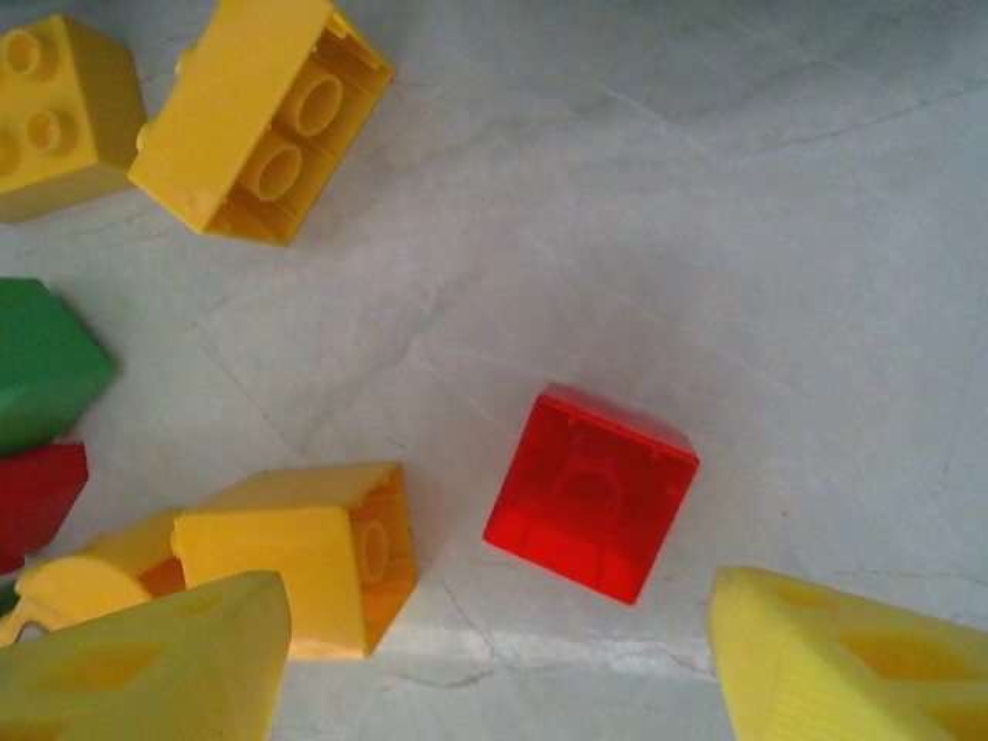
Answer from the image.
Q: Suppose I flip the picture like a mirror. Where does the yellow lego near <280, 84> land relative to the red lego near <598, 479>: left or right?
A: Right.
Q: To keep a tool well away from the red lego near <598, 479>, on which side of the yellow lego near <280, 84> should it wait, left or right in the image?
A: Left.
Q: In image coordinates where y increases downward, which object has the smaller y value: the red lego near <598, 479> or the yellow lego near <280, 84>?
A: The yellow lego.
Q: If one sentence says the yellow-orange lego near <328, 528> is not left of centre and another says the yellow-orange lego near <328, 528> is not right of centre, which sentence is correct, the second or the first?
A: The second.
